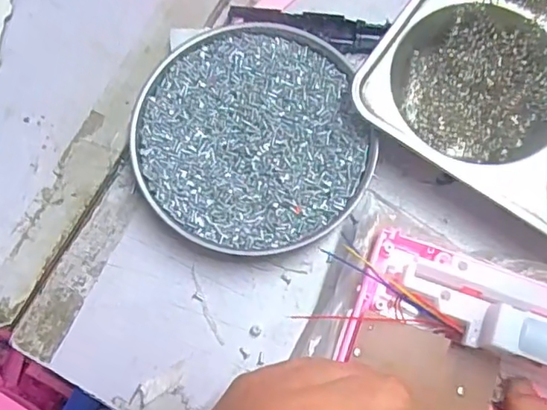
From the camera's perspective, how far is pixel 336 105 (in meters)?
0.324

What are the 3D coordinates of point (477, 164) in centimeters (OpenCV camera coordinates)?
(11.3, -2.3, 31.2)

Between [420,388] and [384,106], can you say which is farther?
[384,106]

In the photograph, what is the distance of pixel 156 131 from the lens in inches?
12.56

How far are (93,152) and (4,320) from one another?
4.14 inches

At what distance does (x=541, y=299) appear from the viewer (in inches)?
10.18

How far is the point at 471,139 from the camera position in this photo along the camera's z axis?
315 millimetres

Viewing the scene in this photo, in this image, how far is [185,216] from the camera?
306mm

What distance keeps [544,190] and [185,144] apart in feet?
0.651

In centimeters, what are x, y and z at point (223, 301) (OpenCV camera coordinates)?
(-2.8, 5.4, 31.5)

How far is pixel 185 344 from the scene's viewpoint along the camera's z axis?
0.308m

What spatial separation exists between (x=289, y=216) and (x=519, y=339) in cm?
13.0

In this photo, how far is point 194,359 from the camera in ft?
1.006

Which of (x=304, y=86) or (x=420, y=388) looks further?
(x=304, y=86)

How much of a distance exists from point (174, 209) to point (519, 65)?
0.211 metres

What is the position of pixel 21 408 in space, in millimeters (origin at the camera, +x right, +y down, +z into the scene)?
(-311, 252, 694)

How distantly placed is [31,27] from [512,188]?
0.992ft

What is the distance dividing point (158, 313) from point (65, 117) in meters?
0.130

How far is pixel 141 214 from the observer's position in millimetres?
329

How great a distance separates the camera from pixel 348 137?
0.320 m
